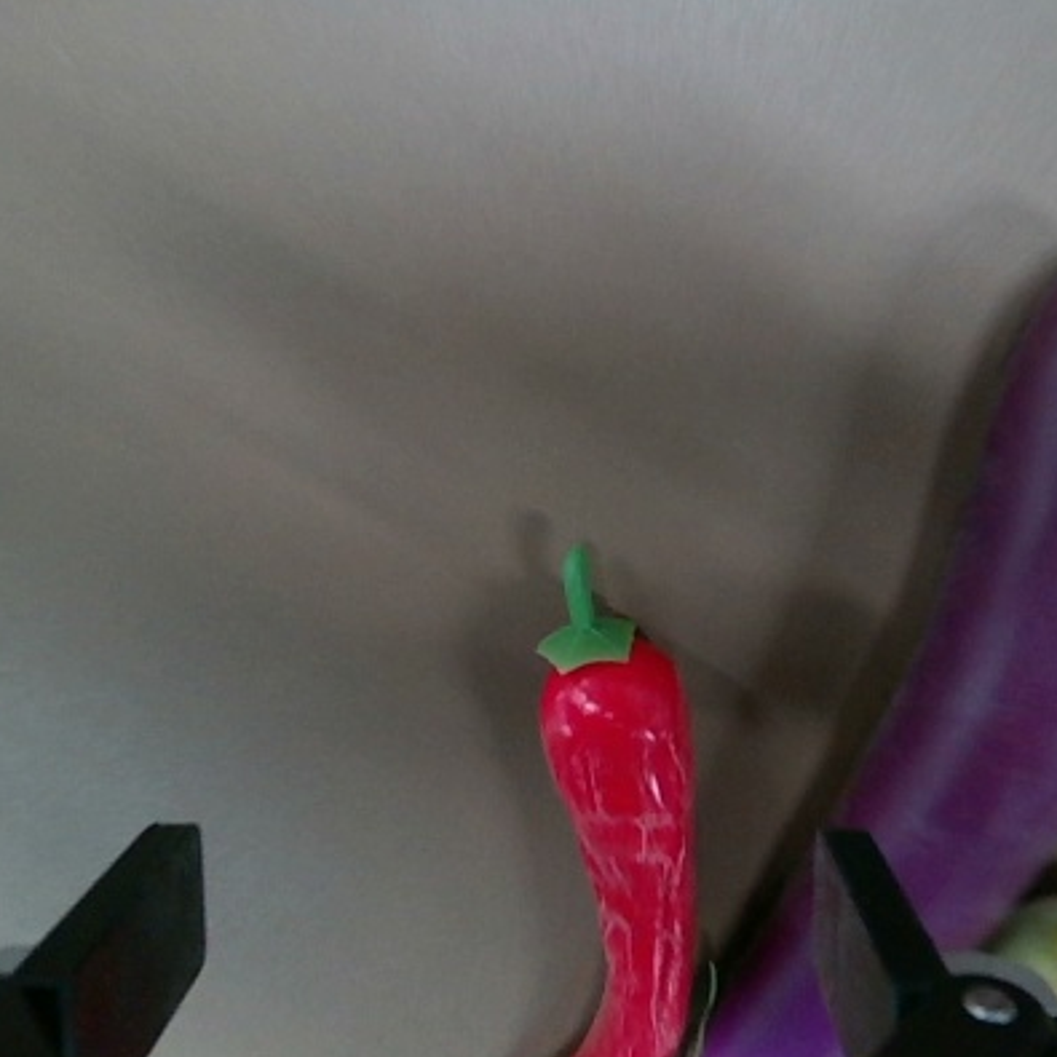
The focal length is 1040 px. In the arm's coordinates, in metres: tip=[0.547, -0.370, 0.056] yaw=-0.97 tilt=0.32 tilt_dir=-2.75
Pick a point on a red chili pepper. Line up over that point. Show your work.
Red chili pepper: pixel (614, 713)
Going straight down, the gripper lands at: (544, 658)
Error right in the picture ~ 0.014 m
Error up in the picture ~ -0.007 m
Picture right, in the arm's axes = (cos(yaw), sin(yaw)) = (cos(-0.97), sin(-0.97)) = (0.565, -0.825)
Picture up, in the arm's axes = (-sin(yaw), cos(yaw)) = (0.825, 0.565)
Move = error right * picture right + error up * picture up = 0.014 * (0.565, -0.825) + (-0.007) * (0.825, 0.565) = (0.002, -0.016) m
New position = tip + move = (0.547, -0.370) + (0.002, -0.016) = (0.549, -0.386) m
Length of the move = sqrt(0.002**2 + (-0.016)**2) = 0.016 m
Lined up already (within 0.02 m)? 0.016 < 0.02, so yes
